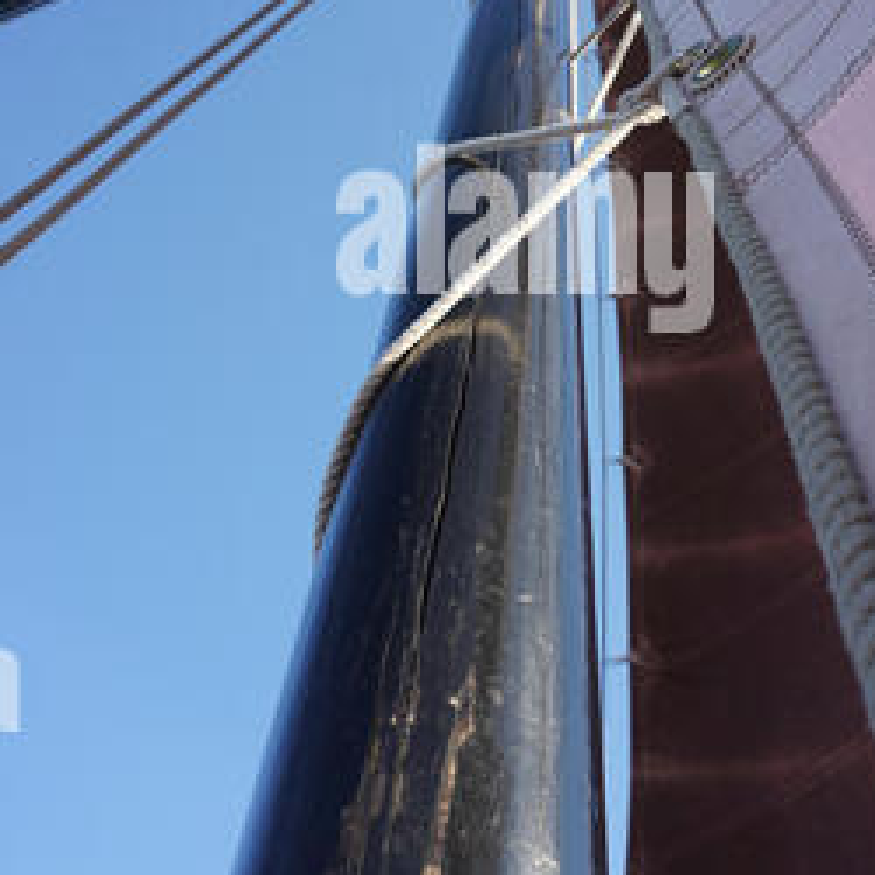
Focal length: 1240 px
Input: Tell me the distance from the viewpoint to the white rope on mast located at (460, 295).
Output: Close to 89.3cm.
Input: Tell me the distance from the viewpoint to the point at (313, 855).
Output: Close to 56.0cm.
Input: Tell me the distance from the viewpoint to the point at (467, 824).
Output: Close to 57.6cm.
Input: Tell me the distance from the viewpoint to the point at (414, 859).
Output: Close to 55.4cm.
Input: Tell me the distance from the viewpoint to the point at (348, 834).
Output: Close to 56.5cm.
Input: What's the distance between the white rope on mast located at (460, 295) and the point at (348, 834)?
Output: 40.8cm
